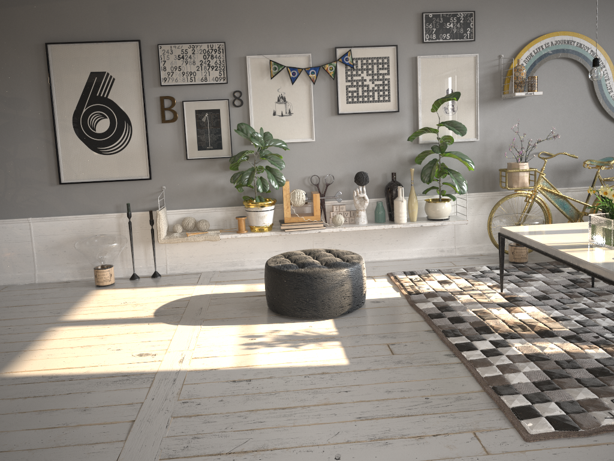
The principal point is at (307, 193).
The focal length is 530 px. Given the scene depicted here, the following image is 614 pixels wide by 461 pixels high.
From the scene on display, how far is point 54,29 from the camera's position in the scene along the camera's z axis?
463 cm

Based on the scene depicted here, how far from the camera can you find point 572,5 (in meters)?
4.96

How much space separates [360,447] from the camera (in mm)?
2111

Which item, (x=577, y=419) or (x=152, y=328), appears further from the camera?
(x=152, y=328)

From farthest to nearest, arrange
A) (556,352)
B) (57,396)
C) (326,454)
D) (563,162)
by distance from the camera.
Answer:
(563,162), (556,352), (57,396), (326,454)

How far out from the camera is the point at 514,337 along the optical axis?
3.06m

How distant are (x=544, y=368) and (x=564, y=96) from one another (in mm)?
3263

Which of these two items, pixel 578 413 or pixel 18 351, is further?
pixel 18 351

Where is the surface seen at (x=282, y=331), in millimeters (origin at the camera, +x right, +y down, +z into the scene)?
(-155, 872, 3384)

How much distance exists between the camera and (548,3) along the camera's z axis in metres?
4.94

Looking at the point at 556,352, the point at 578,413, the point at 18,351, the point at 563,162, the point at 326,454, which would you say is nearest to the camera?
the point at 326,454

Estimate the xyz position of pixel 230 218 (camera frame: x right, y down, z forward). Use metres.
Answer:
(-0.71, 0.22, 4.94)

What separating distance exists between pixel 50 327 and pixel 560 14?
16.6ft

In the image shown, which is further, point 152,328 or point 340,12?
point 340,12

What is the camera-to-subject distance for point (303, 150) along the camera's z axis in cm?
492

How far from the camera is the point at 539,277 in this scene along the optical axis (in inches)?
166

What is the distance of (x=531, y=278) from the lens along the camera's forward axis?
165 inches

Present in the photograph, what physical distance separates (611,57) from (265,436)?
4770 mm

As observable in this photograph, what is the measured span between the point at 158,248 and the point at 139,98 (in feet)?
4.50

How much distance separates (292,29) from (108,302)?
280cm

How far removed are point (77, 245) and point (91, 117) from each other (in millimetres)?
1134

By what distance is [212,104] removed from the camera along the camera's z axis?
4.78 meters

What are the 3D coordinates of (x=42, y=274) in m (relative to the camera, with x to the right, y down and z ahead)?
(-2.42, 0.73, 4.85)
